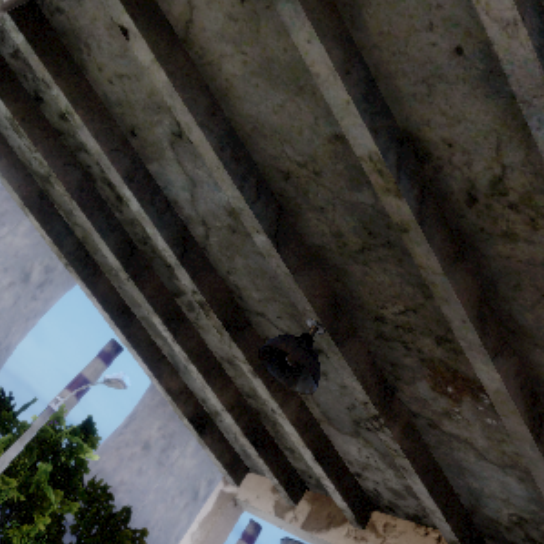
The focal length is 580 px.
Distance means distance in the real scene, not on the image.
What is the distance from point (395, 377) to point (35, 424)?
51.6 ft

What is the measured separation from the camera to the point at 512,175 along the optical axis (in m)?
3.59

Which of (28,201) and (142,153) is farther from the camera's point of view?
(28,201)

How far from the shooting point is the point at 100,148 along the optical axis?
4955mm

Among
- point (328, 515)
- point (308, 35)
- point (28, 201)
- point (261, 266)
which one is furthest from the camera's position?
point (328, 515)

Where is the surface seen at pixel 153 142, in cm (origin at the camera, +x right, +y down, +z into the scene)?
(-106, -116, 500)

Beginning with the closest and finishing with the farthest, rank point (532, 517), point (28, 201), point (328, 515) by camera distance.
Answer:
point (532, 517), point (28, 201), point (328, 515)

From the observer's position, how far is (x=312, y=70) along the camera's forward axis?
3343 millimetres

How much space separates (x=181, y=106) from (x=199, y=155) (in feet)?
2.51

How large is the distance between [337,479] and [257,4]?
5.44 m

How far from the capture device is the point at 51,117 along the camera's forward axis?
18.1 ft

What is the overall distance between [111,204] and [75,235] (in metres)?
1.16

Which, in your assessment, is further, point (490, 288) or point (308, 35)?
point (490, 288)

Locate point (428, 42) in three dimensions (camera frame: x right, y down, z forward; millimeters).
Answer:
(875, -1299, 3209)

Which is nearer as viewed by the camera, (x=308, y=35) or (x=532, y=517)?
(x=308, y=35)

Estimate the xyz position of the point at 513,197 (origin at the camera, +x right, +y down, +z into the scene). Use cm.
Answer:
(144, -49, 370)

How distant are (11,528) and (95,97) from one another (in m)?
22.5

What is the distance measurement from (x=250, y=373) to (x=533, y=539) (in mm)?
2956

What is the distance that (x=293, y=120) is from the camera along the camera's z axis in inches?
160

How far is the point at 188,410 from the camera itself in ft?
27.0

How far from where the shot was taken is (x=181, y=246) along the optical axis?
18.4ft

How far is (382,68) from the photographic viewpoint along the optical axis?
3.45 meters

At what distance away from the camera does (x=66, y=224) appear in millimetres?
6859
